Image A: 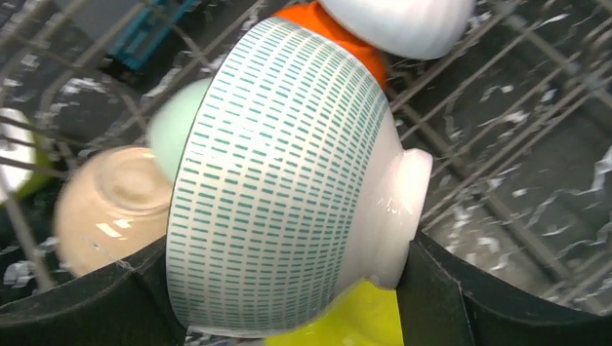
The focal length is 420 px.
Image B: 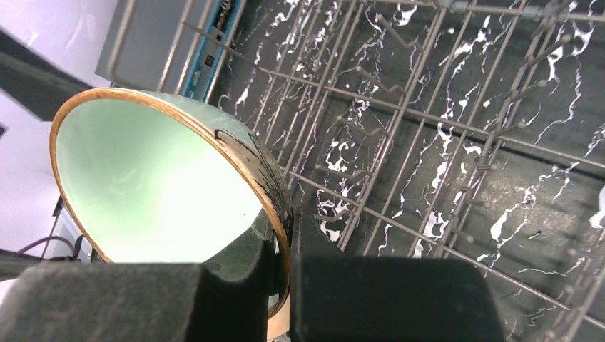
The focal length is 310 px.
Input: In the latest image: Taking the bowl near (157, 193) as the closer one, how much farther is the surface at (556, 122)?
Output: Looks like 10.8 centimeters.
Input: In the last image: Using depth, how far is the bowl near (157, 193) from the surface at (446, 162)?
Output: Close to 27.5 centimeters.
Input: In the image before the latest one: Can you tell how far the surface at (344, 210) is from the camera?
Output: 11.5 centimeters from the camera.
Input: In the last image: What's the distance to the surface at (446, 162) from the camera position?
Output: Its depth is about 31.9 centimeters.
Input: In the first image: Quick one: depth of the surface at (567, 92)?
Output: Estimated at 34.2 centimeters.
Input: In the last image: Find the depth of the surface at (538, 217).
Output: The depth is 27.6 centimeters.
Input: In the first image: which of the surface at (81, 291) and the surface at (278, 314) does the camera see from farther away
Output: The surface at (278, 314) is more distant.
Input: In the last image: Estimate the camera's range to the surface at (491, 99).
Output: Looks like 30.4 centimeters.
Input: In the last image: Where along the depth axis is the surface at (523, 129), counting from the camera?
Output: The surface at (523, 129) sits about 28.9 centimeters away.
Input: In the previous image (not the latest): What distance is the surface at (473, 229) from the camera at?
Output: The camera is 34.3 centimeters from the surface at (473, 229).
